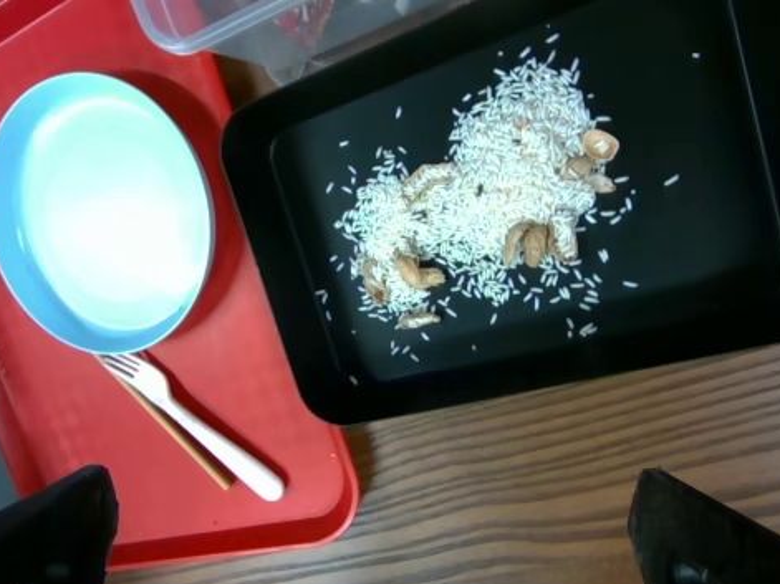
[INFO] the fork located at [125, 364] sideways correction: Left 18.1 centimeters
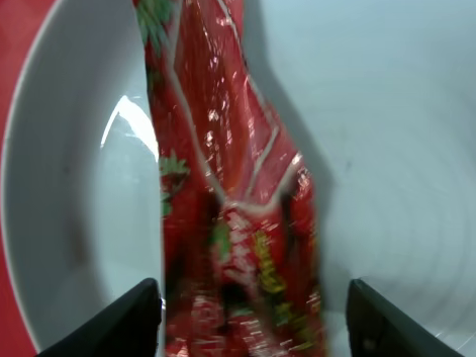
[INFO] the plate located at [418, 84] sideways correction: Right 4.2 centimeters
